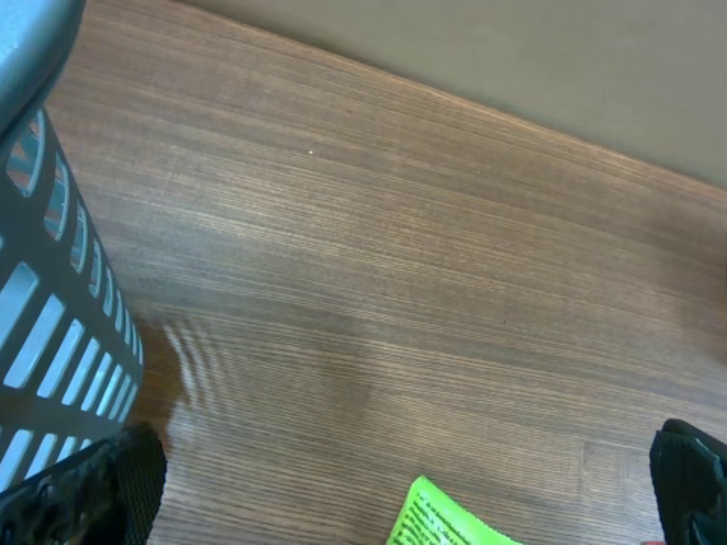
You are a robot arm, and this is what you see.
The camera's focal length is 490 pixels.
Measured only along the gripper's pointing direction, how far away from the fingertips is the grey basket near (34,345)? Answer in a sentence.
=> Along where the gripper points, the separation between its tips and the grey basket is 2.2 in.
need to line the fingers up with the grey basket, which way, left or right? Answer in a sentence.
=> To reach the grey basket, the hand has to go left.
